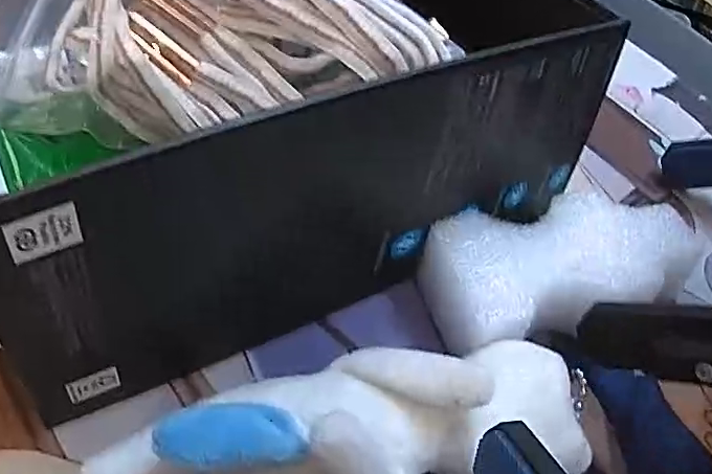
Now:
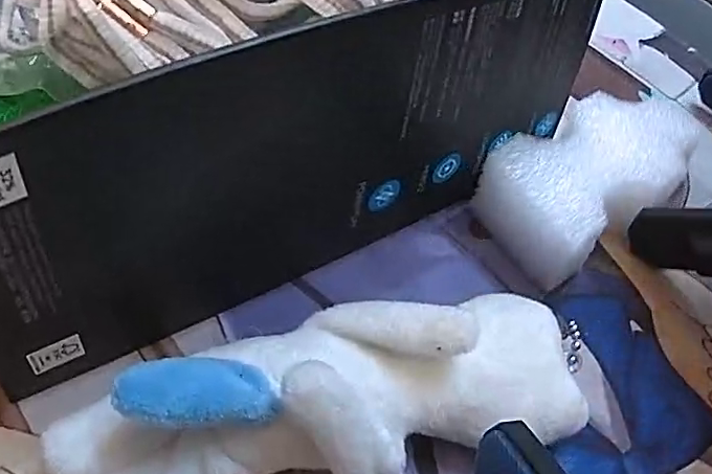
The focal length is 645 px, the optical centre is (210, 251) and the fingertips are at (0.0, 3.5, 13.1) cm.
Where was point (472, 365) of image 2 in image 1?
[487, 416]
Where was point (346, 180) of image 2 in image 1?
[372, 229]
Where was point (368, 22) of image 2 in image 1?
[401, 87]
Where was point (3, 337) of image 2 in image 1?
[46, 369]
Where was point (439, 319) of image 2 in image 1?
[457, 374]
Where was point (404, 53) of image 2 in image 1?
[433, 114]
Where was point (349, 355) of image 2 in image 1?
[371, 400]
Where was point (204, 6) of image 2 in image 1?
[245, 59]
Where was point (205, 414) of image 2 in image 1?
[238, 459]
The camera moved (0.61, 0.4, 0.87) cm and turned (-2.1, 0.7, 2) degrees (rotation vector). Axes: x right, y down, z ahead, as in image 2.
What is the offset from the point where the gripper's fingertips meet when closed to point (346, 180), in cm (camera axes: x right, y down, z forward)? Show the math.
In image 1: (372, 229)
Lens distortion: small
With the camera's turn undone = (372, 229) rotated by (2.1, -0.7, -2) degrees = (363, 200)
Parallax in y = 200 - 180 = 20 px
Pixels from centre = 200 - 251 = -51 px
Depth = (focal length * move down - pixels from centre * move ahead) / parallax = (645 * 0.4 - (-51) * 0.87) / 20 = (258 - (-44.37)) / 20 = 302.37 / 20 = 15.1 cm
Right of the camera = (x - centre x) * depth / focal length = (346 - 210) * 15.1 / 645 = 3.2 cm
Down from the camera = (y - centre y) * depth / focal length = (180 - 251) * 15.1 / 645 = -1.7 cm
From the fingertips = (right, down, depth) - fingertips = (3.2, -1.7, 15.1) - (0.0, 3.5, 13.1) = (3.2, -5.2, 2.0) cm
Would closing now pinch that exact spot? no
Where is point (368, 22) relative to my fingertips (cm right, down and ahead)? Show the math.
In image 1: (401, 87)
Lens distortion: too large to triangulate
Estimated depth: about 11.1 cm
Right of the camera: about 2.9 cm
Down from the camera: about -4.2 cm
From the fingertips = (right, down, depth) - fingertips = (2.9, -4.2, 11.1) - (0.0, 3.5, 13.1) = (2.9, -7.7, -2.0) cm
Would closing now pinch that exact spot? no
